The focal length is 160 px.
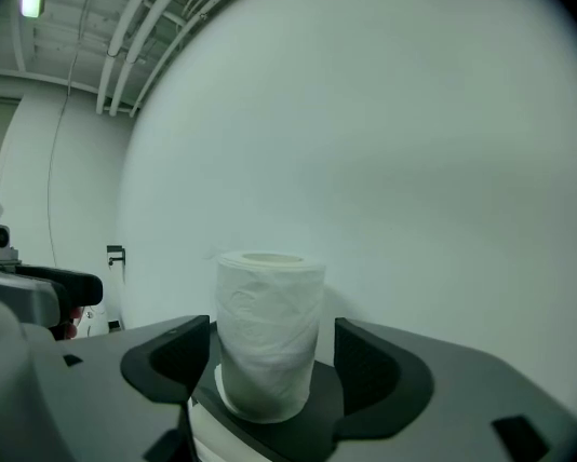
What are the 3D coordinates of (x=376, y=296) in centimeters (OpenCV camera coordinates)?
(7.4, 5.3, 12.2)

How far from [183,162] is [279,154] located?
26.1 cm

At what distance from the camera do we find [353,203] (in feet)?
0.450

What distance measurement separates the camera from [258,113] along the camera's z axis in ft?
0.658

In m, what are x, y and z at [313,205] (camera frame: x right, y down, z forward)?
(0.024, -0.024, 0.155)

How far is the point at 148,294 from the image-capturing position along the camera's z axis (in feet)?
1.288

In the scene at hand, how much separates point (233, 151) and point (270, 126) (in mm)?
66

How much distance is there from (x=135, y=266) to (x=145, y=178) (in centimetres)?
36.2

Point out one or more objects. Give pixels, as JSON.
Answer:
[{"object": "toilet paper roll", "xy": [269, 326]}]

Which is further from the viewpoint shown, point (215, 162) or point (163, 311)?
point (163, 311)

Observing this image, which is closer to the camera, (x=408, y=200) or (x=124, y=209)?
(x=408, y=200)

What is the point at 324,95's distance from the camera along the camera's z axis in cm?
15.5

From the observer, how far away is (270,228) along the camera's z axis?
177 mm

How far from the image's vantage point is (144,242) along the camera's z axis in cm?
42.6

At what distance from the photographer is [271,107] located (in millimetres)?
190

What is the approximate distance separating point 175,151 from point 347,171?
0.418 m

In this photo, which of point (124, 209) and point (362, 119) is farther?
point (124, 209)

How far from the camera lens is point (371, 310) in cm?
12.3
